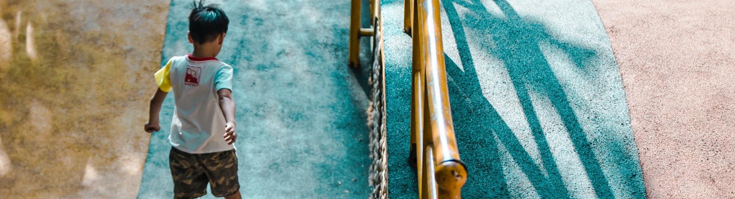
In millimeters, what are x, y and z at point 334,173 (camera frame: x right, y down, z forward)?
(-201, 450, 4833)

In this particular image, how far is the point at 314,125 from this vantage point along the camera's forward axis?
17.1 feet

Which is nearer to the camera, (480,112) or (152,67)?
(480,112)

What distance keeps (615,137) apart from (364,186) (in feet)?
5.40

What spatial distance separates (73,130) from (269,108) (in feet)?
4.23

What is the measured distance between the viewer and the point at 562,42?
13.9 feet

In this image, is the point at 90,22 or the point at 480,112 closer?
the point at 480,112

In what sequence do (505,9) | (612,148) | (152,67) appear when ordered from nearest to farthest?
1. (612,148)
2. (505,9)
3. (152,67)

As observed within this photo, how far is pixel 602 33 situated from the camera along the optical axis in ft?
14.3

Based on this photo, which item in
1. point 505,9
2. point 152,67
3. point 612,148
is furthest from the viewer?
point 152,67

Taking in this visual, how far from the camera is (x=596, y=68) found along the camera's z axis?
159 inches

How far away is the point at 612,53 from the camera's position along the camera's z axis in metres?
4.16

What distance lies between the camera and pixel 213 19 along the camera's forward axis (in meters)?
3.41

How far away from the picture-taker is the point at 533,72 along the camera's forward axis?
13.1ft

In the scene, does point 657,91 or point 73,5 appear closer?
point 657,91

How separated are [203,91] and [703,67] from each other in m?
2.48

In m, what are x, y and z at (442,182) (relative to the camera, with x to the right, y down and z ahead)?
(0.21, 0.23, 2.24)

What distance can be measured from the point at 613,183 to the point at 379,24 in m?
2.08

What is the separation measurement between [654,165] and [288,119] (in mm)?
2493

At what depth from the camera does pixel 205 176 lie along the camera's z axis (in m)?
3.83

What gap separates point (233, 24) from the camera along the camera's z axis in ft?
19.9

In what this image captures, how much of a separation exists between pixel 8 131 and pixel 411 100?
296cm

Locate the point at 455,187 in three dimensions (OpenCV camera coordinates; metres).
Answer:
(0.24, 0.25, 2.25)
